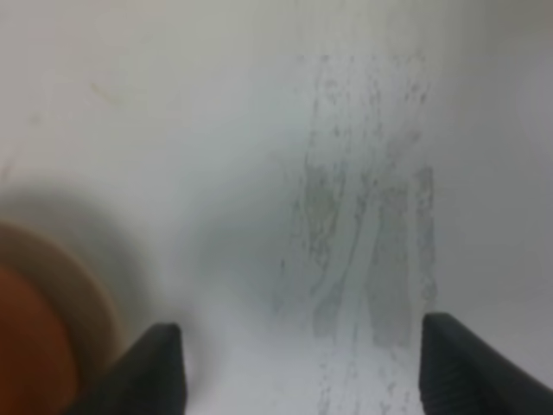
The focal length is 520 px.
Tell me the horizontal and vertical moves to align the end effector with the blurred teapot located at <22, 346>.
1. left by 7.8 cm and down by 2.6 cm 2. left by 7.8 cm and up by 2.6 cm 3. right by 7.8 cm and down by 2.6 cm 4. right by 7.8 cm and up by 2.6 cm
1. left by 7.8 cm and down by 2.6 cm
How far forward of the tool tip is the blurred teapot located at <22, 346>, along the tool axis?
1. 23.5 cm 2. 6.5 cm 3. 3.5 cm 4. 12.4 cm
3. 3.5 cm
